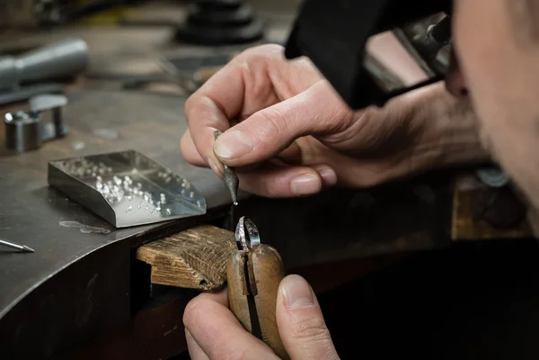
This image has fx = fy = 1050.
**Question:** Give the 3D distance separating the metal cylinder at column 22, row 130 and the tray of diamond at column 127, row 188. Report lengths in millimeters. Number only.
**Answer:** 109

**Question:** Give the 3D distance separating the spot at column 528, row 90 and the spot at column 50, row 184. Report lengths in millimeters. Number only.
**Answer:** 306

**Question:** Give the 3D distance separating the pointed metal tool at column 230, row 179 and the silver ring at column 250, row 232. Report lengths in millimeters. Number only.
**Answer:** 38

